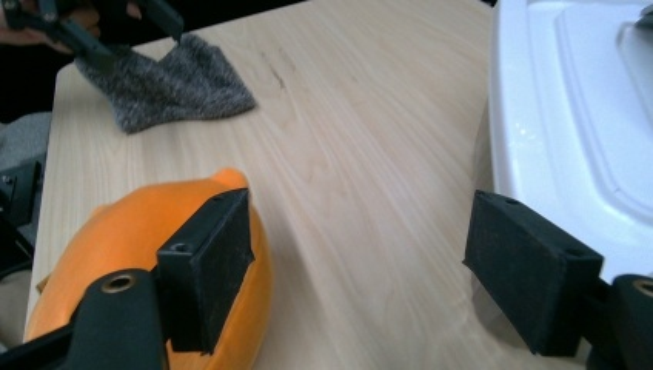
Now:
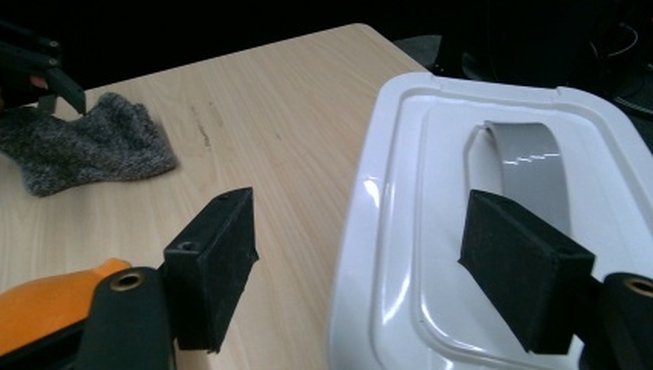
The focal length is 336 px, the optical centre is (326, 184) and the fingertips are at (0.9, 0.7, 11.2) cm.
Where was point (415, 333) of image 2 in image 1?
[608, 205]
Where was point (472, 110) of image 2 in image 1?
[611, 10]
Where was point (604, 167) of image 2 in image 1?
out of view
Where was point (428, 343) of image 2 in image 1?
[629, 211]
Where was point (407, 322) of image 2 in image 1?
[595, 197]
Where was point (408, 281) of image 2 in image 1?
[585, 158]
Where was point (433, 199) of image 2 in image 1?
[596, 92]
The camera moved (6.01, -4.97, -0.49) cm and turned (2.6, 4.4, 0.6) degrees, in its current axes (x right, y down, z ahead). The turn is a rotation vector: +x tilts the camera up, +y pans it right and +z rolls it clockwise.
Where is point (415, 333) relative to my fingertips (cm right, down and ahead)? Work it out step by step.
In image 1: (608, 205)
Lens distortion: small
Without the rotation = (608, 205) rotated by (-2.6, -4.4, -0.6) degrees = (568, 216)
Disparity in x = 568 - 415 = 153 px
Pixels from centre = 568 - 326 = 242 px
Depth = (focal length × move right - pixels from centre × move ahead) / disparity = (336 × 6.01 - 242 × (-0.49)) / 153 = (2019.36 - (-118.58)) / 153 = 2137.94 / 153 = 14.0 cm
Right of the camera = (x - centre x) × depth / focal length = (415 - 326) × 14.0 / 336 = 3.7 cm
Down from the camera = (y - centre y) × depth / focal length = (333 - 184) × 14.0 / 336 = 6.2 cm
Offset = (right, down, depth) - fingertips = (3.7, 6.2, 14.0) - (0.9, 0.7, 11.2) = (2.8, 5.5, 2.8) cm
Is that point where the fingertips would close? no
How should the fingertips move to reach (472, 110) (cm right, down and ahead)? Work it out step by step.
In image 1: (611, 10)
Lens distortion: small
Without the rotation = (611, 10) rotated by (-2.6, -4.4, -0.6) degrees = (562, 36)
Disparity in x = 562 - 472 = 90 px
Pixels from centre = 562 - 326 = 236 px
Depth = (focal length × move right - pixels from centre × move ahead) / disparity = (336 × 6.01 - 236 × (-0.49)) / 90 = (2019.36 - (-115.64)) / 90 = 2135 / 90 = 23.7 cm
Right of the camera = (x - centre x) × depth / focal length = (472 - 326) × 23.7 / 336 = 10.3 cm
Down from the camera = (y - centre y) × depth / focal length = (110 - 184) × 23.7 / 336 = -5.2 cm
Offset = (right, down, depth) - fingertips = (10.3, -5.2, 23.7) - (0.9, 0.7, 11.2) = (9.4, -5.9, 12.5) cm
Is that point where the fingertips would close? no
